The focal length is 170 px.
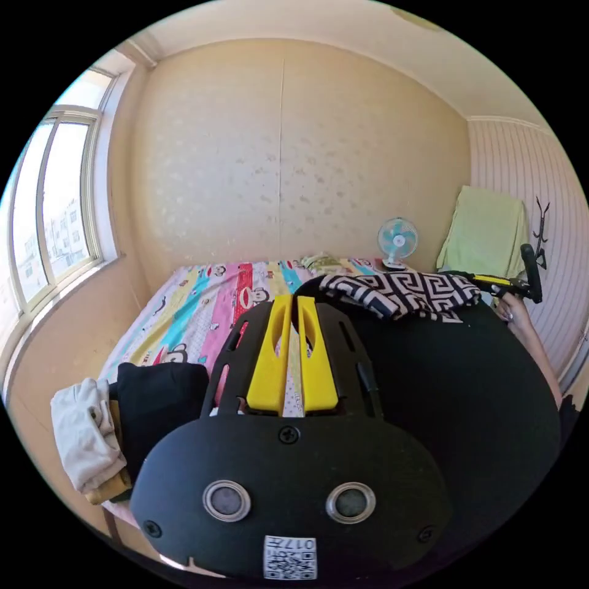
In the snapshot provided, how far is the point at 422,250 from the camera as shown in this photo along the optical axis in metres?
1.951

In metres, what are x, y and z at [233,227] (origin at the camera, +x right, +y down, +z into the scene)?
(-0.618, -0.710, 1.499)

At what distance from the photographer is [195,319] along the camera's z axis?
0.878 m

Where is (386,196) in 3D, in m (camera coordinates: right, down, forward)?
(0.981, -1.160, 1.558)

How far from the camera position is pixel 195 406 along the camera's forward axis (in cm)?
38.6

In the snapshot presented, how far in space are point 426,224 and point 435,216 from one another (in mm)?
233

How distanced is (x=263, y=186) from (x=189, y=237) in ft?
2.873

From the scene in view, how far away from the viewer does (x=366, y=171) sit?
140.5cm

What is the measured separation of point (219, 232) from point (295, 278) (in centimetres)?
88.7

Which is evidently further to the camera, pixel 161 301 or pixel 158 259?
pixel 158 259

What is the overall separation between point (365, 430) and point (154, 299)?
142.0cm

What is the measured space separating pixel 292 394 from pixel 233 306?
0.673 m

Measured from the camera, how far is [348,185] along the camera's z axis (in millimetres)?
1466

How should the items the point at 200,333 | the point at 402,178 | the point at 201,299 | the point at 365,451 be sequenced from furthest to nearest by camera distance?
the point at 402,178 → the point at 201,299 → the point at 200,333 → the point at 365,451

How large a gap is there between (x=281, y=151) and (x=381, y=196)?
1132mm

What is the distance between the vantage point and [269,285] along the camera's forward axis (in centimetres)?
126.1

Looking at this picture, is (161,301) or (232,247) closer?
(161,301)

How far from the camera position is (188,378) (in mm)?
454

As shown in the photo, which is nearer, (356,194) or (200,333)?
(200,333)

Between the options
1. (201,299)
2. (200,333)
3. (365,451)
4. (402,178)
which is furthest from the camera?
(402,178)

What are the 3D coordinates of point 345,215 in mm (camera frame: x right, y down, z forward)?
(483, -890, 1613)

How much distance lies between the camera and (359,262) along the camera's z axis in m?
1.778

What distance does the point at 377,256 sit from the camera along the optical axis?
1893 mm
